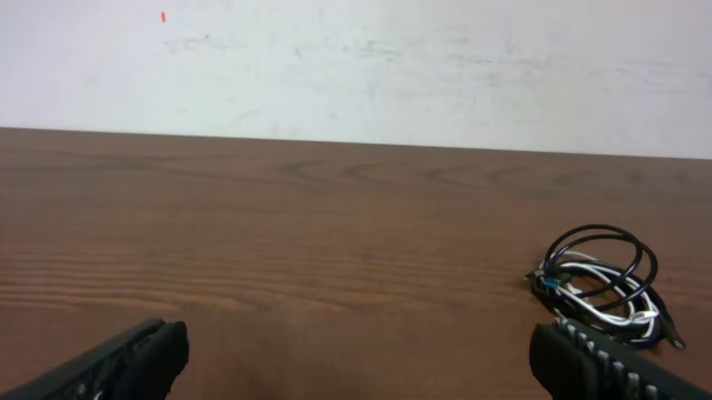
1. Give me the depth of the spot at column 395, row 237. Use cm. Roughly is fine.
41
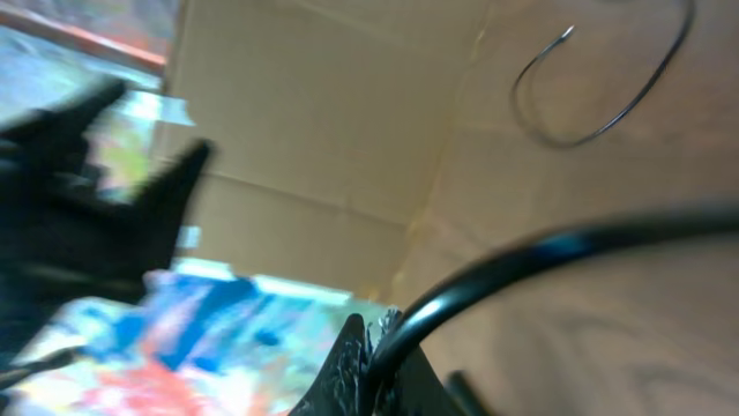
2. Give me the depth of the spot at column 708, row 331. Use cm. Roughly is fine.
29
